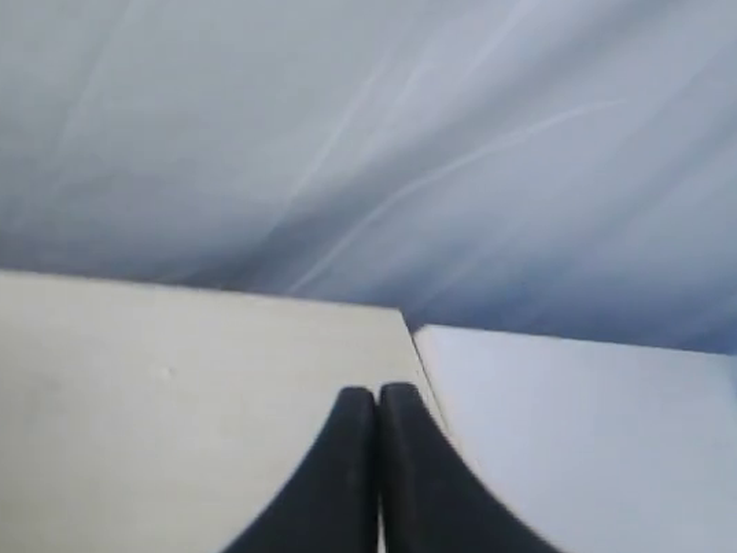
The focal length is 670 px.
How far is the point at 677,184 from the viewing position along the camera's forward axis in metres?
0.77

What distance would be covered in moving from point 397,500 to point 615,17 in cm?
57.2

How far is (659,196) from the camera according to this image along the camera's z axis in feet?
2.56

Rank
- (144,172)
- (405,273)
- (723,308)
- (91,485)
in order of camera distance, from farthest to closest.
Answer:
(723,308)
(405,273)
(144,172)
(91,485)

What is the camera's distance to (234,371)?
537mm

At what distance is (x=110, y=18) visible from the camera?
1.457 feet

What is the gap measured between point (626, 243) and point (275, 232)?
0.45 metres

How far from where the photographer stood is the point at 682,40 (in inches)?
23.69

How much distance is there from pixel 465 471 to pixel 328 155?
0.53m

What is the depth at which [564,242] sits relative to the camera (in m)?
0.81

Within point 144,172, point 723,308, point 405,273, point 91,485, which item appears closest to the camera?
point 91,485

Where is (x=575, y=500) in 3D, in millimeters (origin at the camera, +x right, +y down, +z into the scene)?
(204, 220, 676)

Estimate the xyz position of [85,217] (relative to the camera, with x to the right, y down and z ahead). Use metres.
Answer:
(-0.240, -0.050, 0.578)

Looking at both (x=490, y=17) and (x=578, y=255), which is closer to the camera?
(x=490, y=17)

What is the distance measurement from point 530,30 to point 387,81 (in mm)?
124

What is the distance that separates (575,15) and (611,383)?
463mm

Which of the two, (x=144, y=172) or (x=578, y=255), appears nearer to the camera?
(x=144, y=172)

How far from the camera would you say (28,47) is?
1.454ft

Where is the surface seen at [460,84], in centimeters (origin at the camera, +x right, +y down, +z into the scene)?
(7.8, -16.4, 57.3)

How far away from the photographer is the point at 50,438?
420 millimetres

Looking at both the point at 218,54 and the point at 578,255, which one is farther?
the point at 578,255

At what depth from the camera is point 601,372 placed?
2.750 ft

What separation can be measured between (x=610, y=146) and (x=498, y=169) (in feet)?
0.40
